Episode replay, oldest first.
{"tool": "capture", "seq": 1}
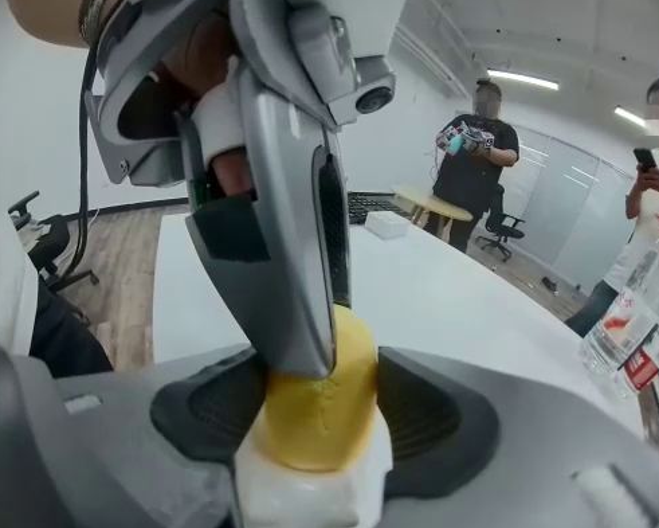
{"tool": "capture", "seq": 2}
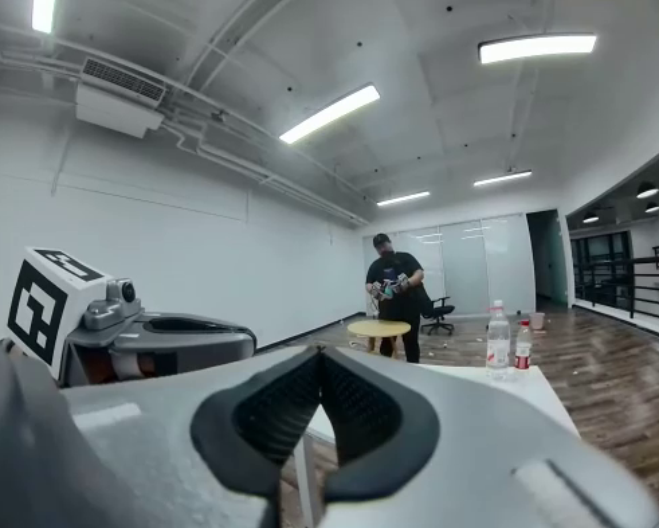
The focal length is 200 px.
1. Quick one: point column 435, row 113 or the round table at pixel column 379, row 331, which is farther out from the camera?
Point column 435, row 113
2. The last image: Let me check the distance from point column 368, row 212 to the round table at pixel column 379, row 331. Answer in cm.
Roughly 467.9 centimetres
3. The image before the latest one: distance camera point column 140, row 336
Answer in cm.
Roughly 73.2 centimetres
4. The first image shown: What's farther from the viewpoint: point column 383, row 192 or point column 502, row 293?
Point column 383, row 192
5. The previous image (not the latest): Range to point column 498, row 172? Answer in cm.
Roughly 109.5 centimetres
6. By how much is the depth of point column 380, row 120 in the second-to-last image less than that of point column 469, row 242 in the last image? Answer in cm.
141.6 centimetres
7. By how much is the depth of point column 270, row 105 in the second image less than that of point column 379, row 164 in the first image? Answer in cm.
120.2 centimetres
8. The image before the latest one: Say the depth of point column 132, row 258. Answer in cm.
Roughly 110.0 centimetres
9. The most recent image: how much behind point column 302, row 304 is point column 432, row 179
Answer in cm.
Roughly 67.3 centimetres
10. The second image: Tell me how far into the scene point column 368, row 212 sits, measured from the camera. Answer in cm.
Roughly 582.8 centimetres
